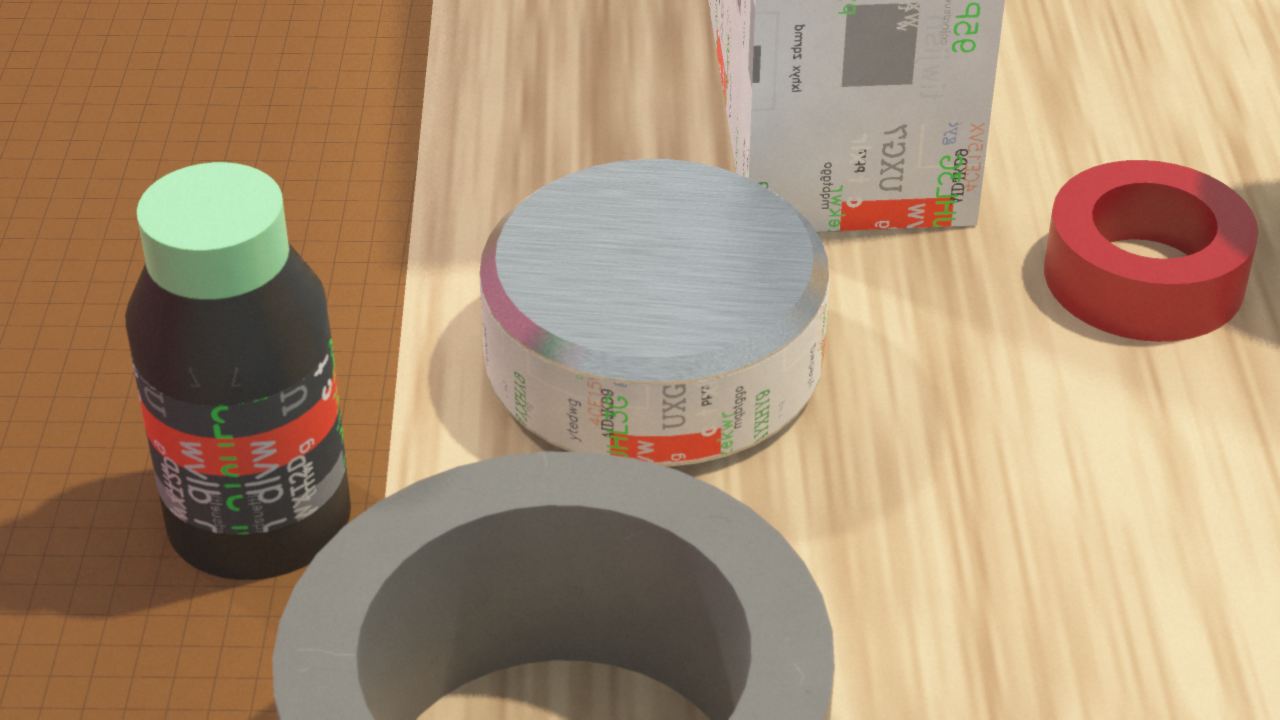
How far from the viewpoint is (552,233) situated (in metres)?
0.55

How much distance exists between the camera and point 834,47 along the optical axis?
1.868 feet

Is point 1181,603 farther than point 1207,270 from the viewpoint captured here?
No

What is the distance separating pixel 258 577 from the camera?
513 mm

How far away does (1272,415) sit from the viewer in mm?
554

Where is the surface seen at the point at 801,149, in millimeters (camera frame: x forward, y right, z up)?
(590, 42, 55)

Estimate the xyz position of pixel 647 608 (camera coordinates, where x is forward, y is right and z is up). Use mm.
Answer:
(477, 2, -53)

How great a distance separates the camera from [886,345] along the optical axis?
574 millimetres

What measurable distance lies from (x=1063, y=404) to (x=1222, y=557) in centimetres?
6.0

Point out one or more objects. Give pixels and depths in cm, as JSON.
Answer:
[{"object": "can", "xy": [654, 311], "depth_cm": 53.0}, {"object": "bottle", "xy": [235, 376], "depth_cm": 47.3}]

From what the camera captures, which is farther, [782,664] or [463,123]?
[463,123]

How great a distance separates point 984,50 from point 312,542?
0.21 m

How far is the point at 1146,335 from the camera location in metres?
0.57

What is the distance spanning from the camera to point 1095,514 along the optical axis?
529 millimetres

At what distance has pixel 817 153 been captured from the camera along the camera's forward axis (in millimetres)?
591

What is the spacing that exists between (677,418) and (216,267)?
119 millimetres

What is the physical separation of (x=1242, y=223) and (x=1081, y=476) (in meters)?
0.09

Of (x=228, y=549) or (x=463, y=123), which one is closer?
(x=228, y=549)
